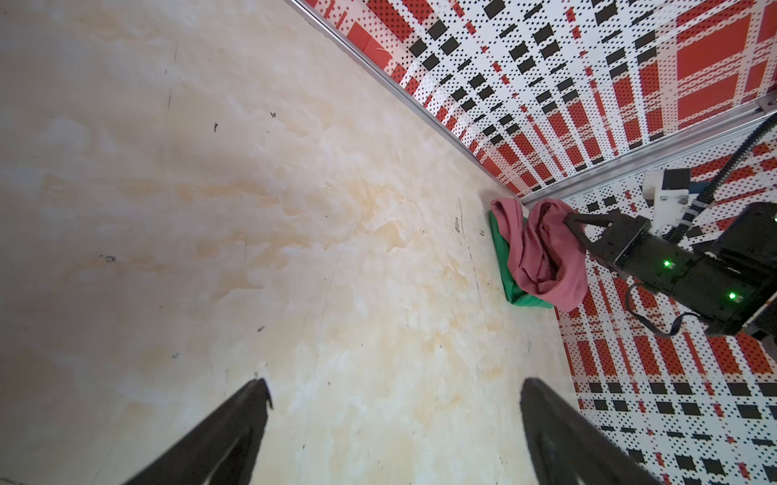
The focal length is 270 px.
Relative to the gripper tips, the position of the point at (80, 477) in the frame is lower.
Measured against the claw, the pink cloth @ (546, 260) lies right.
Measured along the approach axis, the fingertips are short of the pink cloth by 12.3in.
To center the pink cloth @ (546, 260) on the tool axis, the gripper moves 9.8in right and 5.3in down.
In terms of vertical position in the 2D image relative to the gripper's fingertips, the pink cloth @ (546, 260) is further up.
